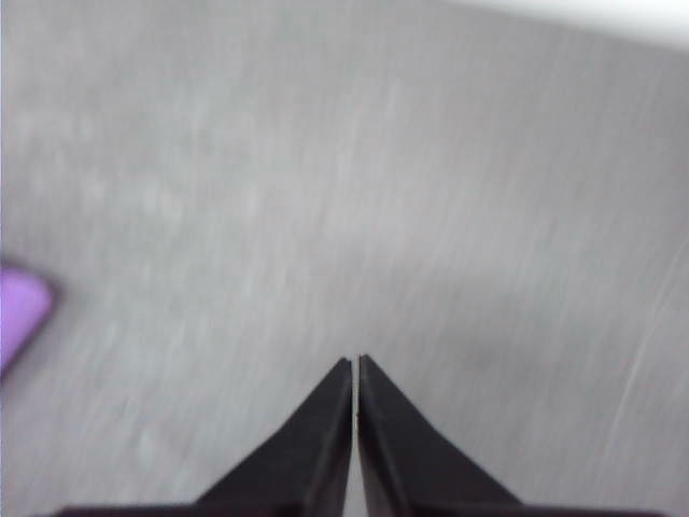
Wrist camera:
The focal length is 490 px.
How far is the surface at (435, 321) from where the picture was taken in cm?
37.2 centimeters.
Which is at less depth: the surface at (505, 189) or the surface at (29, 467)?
The surface at (29, 467).
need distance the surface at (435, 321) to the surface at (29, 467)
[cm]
29.7 centimeters.
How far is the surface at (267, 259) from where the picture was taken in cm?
40.2 centimeters.
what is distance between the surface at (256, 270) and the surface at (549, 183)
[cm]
26.9 centimeters.
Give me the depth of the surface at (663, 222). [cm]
41.3 centimeters.
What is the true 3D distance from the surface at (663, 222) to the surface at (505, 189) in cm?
13.2 centimeters.
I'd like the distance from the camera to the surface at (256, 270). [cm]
39.7 centimeters.
